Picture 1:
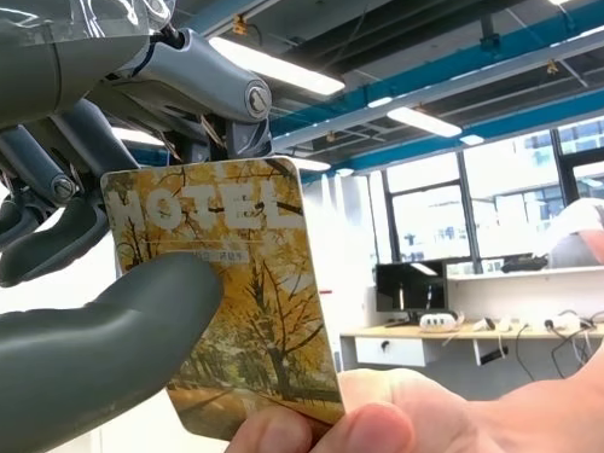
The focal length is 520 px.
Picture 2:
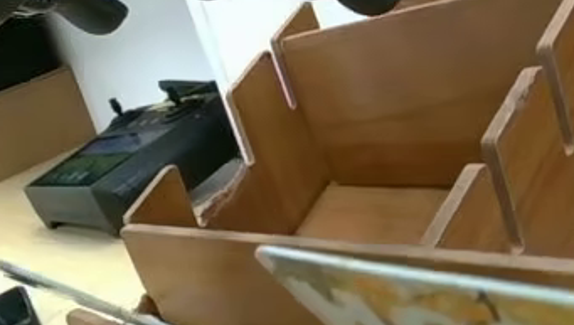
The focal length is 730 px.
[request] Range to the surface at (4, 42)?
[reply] ~1.02 m
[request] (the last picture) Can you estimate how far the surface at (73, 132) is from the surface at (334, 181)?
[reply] ~0.90 m
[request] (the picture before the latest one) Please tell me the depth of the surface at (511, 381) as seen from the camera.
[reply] ~2.59 m
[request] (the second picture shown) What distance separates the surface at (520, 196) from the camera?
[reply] ~0.13 m
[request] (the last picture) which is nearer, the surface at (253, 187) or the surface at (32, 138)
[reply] The surface at (253, 187)
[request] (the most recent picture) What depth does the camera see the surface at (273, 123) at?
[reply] ~0.23 m
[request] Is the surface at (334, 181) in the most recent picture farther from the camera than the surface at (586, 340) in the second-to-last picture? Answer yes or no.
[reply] No
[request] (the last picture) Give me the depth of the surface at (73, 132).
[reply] ~1.07 m
